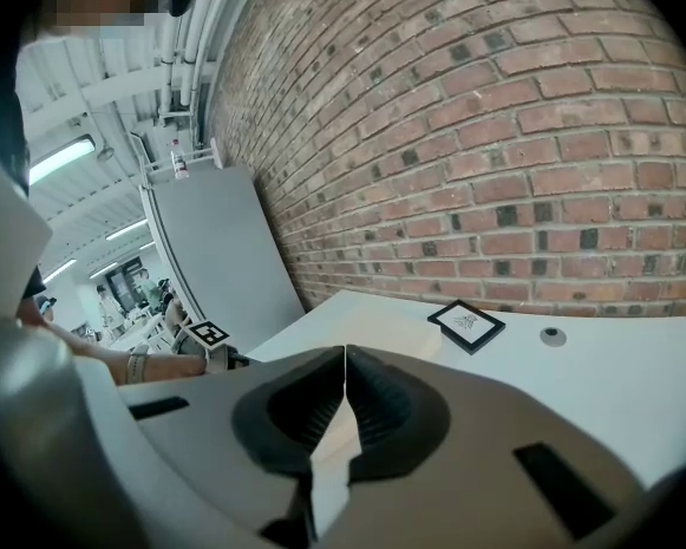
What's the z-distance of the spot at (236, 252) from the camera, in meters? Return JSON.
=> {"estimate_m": 0.807}
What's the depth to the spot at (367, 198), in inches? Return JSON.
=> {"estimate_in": 19.6}
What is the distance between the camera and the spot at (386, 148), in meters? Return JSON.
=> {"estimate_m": 0.381}
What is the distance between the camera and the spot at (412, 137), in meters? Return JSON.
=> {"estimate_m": 0.325}
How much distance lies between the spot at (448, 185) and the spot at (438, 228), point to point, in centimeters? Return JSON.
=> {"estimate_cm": 10.4}
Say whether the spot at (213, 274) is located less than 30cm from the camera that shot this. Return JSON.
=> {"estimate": false}
